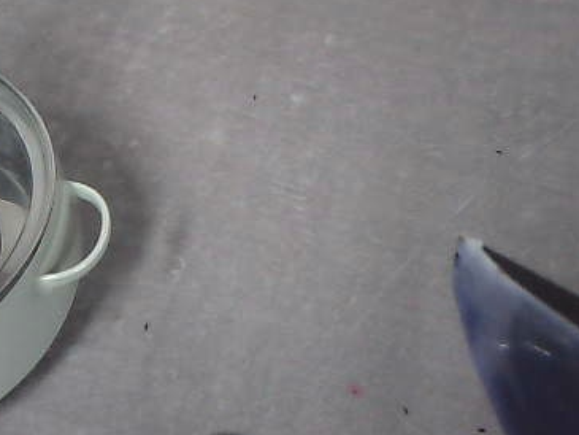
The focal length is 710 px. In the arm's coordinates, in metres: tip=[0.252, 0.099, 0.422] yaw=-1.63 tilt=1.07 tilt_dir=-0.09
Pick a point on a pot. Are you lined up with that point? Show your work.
Pot: pixel (16, 348)
Going straight down, the gripper lands: below the picture
Offset right in the picture ≈ -0.103 m
Offset up in the picture ≈ 0.112 m
Picture right, in the arm's axes = (cos(yaw), sin(yaw)) = (cos(-1.63), sin(-1.63)) = (-0.059, -0.998)
Picture up, in the arm's axes = (-sin(yaw), cos(yaw)) = (0.998, -0.059)
Move = offset right × picture right + offset up × picture up = -0.103 × (-0.059, -0.998) + 0.112 × (0.998, -0.059) = (0.118, 0.096) m
Goal = tip + move = (0.252, 0.099) + (0.118, 0.096) = (0.370, 0.195) m
Length of the move = √(0.118² + 0.096²) = 0.152 m
Lined up (within 0.02 m)? 0.152 ≥ 0.02, so no
